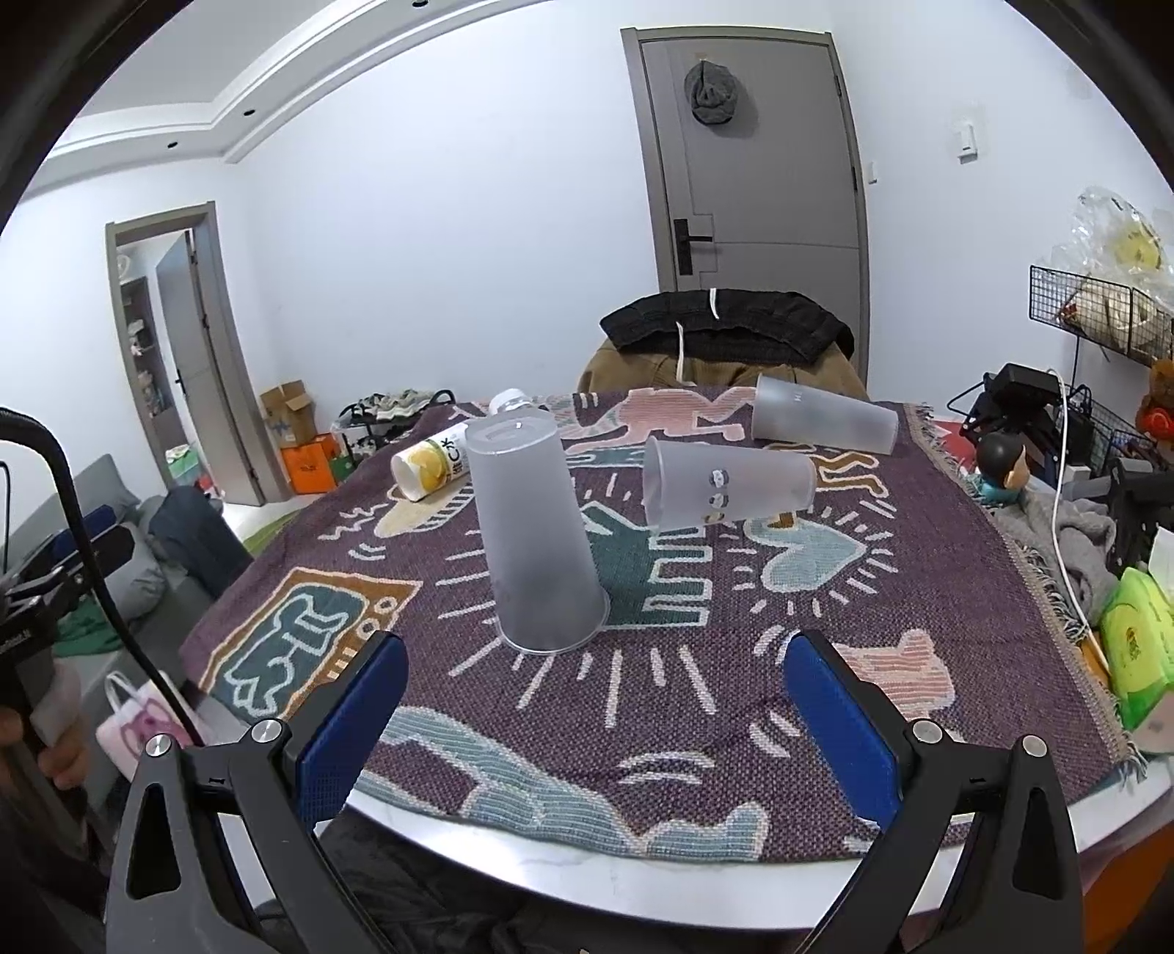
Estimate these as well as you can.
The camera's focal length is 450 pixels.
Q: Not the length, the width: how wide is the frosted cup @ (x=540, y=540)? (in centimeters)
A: Best guess: 6.5 cm.
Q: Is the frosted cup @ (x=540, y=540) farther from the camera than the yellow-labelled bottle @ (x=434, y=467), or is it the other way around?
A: The yellow-labelled bottle, by depth.
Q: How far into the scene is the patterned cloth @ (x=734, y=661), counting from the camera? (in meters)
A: About 0.271 m.
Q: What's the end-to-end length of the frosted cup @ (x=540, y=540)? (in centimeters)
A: It measures roughly 16.7 cm.
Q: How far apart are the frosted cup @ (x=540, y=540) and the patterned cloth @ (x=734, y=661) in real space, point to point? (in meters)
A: I'd say 0.147 m.
